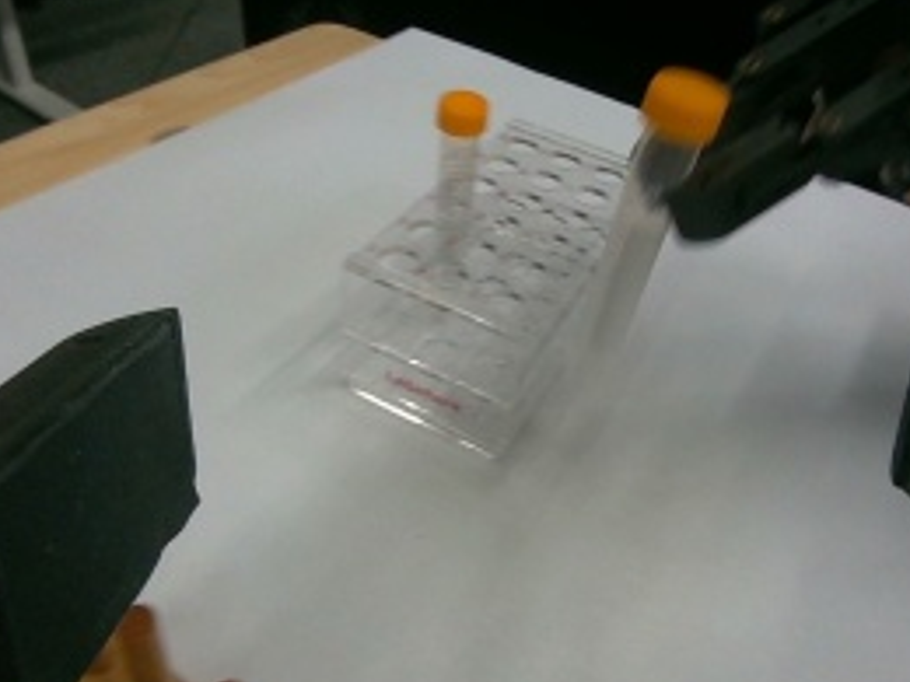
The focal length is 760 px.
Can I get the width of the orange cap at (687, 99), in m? 0.021 meters
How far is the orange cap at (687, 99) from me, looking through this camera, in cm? 19.5 centimeters
